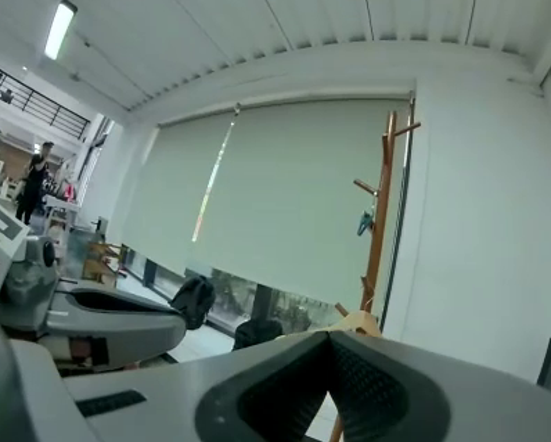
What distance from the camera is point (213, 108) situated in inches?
96.10

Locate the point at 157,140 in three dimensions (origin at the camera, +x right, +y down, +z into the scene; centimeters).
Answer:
(-194.6, -127.8, 321.1)

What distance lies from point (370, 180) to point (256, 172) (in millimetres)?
1002

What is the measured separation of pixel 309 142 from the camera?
1683 millimetres

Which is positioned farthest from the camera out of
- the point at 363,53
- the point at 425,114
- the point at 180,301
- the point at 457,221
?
the point at 180,301

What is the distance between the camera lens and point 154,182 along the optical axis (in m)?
2.860

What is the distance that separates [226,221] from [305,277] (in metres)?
0.921

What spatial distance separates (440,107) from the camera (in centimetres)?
101.0

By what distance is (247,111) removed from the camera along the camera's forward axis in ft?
7.257

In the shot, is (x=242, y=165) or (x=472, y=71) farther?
(x=242, y=165)

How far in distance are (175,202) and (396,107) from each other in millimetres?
2474

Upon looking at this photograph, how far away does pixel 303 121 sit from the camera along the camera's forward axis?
5.811ft

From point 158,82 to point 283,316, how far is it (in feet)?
11.407

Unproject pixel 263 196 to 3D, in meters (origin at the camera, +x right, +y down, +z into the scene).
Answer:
(-0.102, -0.210, 1.783)

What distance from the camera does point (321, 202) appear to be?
1.492 m

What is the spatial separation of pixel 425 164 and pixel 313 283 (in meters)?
1.065

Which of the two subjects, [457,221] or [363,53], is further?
[363,53]

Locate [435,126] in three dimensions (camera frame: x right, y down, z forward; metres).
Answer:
(0.975, -0.623, 1.010)

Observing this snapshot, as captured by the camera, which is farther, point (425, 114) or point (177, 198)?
point (177, 198)

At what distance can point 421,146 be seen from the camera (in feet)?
3.393

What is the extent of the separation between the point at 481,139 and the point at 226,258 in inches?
83.19

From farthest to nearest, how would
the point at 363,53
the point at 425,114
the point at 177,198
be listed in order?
the point at 177,198 → the point at 363,53 → the point at 425,114

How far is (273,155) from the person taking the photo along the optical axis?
1.841 m
